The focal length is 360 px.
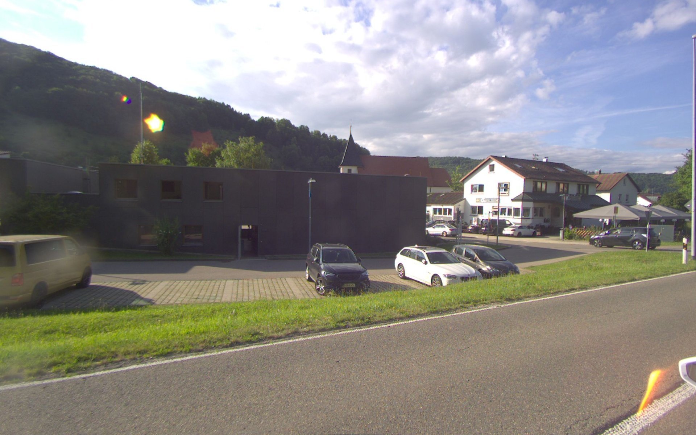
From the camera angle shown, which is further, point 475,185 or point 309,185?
point 475,185

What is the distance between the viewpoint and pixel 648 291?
7946 mm

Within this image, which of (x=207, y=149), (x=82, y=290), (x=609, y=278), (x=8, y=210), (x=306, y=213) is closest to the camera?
(x=609, y=278)

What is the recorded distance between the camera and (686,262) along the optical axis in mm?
13537

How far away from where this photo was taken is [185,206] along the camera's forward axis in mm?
23025

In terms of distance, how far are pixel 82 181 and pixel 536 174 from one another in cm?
4843

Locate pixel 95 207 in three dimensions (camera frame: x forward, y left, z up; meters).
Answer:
(21.61, 15.45, 0.71)

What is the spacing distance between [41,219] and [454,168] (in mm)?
65625

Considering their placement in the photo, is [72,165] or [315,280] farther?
[72,165]

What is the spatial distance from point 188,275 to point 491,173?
44214 mm

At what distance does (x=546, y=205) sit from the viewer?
4836 centimetres

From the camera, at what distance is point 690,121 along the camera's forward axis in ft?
54.8

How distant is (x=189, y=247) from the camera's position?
23.2m

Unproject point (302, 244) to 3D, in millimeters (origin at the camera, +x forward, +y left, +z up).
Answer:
(25409, 3416, -1655)

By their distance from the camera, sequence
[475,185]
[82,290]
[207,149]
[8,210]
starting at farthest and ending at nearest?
[207,149]
[475,185]
[8,210]
[82,290]

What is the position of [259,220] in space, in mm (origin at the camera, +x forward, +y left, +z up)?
(24414, 6210, -60)

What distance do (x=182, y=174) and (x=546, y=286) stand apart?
2163 cm

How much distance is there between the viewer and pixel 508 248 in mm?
26694

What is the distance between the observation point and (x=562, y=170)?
51.6 meters

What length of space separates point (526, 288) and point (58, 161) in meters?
29.3

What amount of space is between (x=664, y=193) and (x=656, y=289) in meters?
60.0

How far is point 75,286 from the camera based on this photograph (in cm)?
1258
